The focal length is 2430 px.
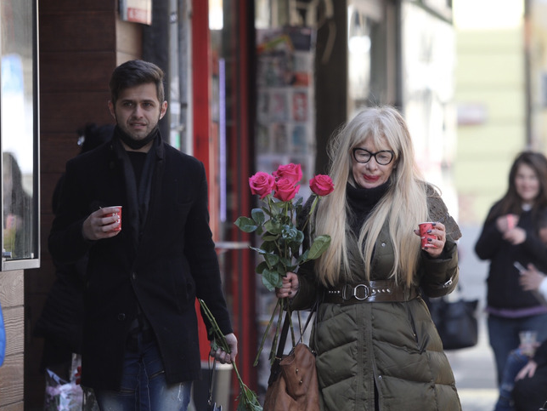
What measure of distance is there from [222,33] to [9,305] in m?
7.85

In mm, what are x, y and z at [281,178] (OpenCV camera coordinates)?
(31, -104, 9290)

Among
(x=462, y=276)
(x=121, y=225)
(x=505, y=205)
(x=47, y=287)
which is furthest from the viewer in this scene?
(x=462, y=276)

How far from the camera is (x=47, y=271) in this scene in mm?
12143

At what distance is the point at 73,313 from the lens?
1143 cm

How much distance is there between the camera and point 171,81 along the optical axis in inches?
508

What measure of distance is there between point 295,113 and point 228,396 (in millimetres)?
4319

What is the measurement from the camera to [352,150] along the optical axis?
9.39m

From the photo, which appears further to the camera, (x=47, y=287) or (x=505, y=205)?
(x=505, y=205)

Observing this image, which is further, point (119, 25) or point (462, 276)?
point (462, 276)

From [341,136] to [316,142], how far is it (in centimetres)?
1193

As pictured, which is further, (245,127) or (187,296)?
(245,127)

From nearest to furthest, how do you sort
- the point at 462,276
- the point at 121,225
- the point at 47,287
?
1. the point at 121,225
2. the point at 47,287
3. the point at 462,276

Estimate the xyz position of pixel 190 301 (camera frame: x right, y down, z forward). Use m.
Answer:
(-0.32, 0.37, 9.33)

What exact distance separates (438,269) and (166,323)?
41.0 inches

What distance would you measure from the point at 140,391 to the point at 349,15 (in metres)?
13.1

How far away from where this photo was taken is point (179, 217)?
30.3 feet

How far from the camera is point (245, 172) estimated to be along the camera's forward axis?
1929 cm

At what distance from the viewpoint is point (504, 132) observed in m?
55.3

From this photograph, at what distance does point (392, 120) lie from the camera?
938cm

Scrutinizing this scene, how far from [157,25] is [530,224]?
5.05 meters

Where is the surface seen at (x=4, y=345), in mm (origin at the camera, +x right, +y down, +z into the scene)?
(-1130, 586, 10259)

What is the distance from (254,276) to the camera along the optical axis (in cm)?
1963
